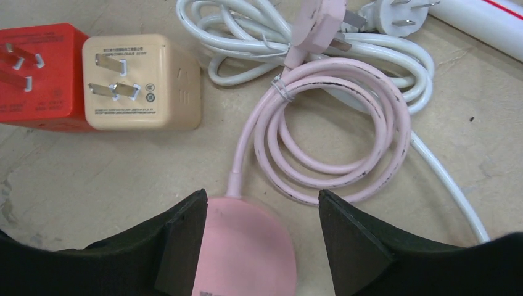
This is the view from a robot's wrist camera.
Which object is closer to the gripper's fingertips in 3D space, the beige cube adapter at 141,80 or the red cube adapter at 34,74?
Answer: The beige cube adapter
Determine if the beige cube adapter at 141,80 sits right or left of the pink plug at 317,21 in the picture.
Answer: Left
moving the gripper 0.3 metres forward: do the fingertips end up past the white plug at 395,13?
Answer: Yes
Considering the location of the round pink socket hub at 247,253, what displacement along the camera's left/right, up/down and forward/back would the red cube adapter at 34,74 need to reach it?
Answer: Right by 0.130 metres; down by 0.118 metres; forward by 0.020 metres
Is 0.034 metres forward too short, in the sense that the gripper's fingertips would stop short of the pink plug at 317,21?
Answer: Yes
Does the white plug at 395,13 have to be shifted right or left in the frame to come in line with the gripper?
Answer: Left
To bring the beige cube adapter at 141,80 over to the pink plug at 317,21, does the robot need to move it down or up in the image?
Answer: Up
